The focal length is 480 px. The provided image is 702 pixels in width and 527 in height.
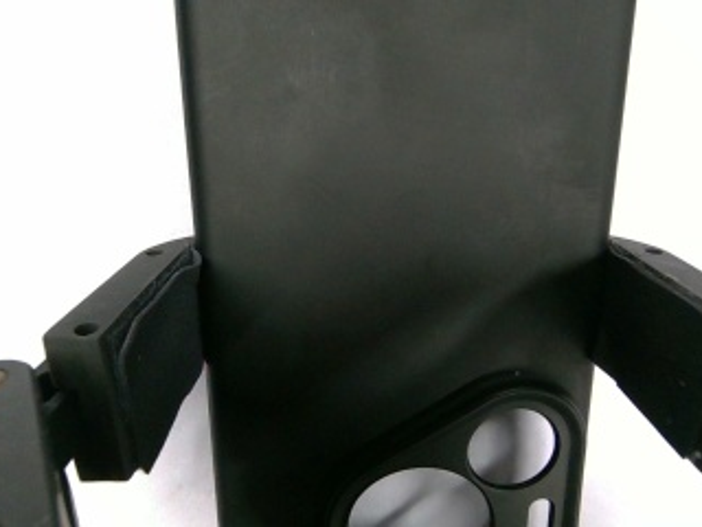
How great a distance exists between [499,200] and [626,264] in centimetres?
2.4

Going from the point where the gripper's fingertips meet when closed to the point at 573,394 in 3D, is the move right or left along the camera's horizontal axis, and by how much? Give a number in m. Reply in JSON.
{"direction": "right", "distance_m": 0.027}

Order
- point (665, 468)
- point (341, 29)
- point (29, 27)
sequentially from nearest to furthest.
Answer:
point (341, 29)
point (29, 27)
point (665, 468)

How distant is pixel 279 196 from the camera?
0.08 meters

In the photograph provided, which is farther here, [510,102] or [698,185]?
[698,185]

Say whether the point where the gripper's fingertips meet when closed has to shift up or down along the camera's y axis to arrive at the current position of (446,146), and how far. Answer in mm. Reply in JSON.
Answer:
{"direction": "up", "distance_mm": 25}

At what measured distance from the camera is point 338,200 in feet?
0.25

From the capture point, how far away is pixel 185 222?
0.10 m

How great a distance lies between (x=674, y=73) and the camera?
0.10 meters

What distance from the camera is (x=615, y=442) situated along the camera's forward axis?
11.6 centimetres

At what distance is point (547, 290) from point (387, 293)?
0.092ft

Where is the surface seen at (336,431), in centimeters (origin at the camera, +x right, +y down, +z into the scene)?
(-0.2, 3.0, 8.5)

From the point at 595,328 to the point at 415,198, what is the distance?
0.04 meters

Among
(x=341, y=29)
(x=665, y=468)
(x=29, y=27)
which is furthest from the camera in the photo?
(x=665, y=468)

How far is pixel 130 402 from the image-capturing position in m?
0.06

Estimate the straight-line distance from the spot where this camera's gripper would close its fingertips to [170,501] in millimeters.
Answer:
76

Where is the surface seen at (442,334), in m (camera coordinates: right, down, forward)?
(0.016, 0.012, 0.082)

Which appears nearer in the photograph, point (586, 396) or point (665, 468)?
point (586, 396)

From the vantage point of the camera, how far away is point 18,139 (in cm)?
9.7

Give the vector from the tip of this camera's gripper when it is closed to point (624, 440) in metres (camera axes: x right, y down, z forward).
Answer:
(0.054, 0.038, 0.004)

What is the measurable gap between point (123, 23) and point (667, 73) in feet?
0.37

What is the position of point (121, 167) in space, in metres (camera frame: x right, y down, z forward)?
(-0.047, -0.020, 0.099)

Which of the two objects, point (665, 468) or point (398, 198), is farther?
point (665, 468)

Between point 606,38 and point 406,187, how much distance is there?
38mm

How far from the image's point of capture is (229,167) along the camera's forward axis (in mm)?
75

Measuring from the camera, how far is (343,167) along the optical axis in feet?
0.25

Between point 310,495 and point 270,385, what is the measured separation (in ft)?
0.08
